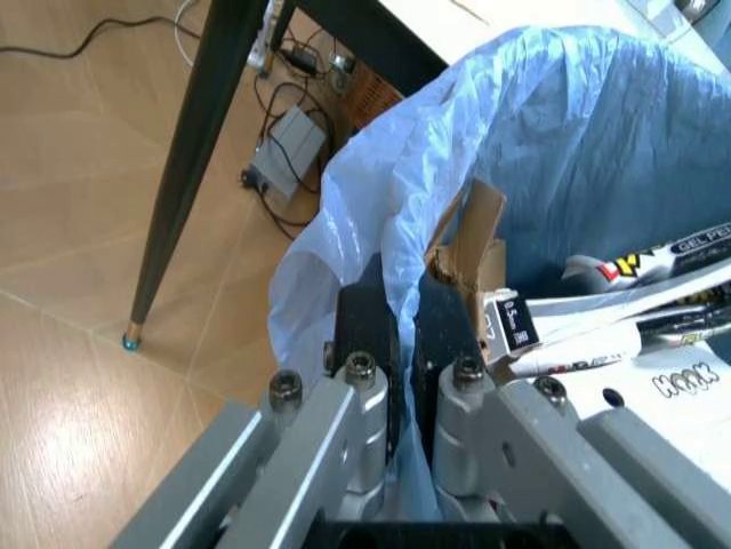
1. Please report the distance between the lens and the point at <63, 413>.
66.1 cm
2. Camera distance of the point at <67, 196>?
78.7 cm
3. please estimate depth for the point at <292, 54>
127.0 cm
4. Quick one: the point at <241, 317> or the point at <113, 388>, which is farther out from the camera?
the point at <241, 317>
5. Could you estimate how far the point at <275, 129> is from the camera?
108.3 cm
6. What is the distance between the point at <67, 196> and the point at <63, 413>, measured point to point?
35.4 cm
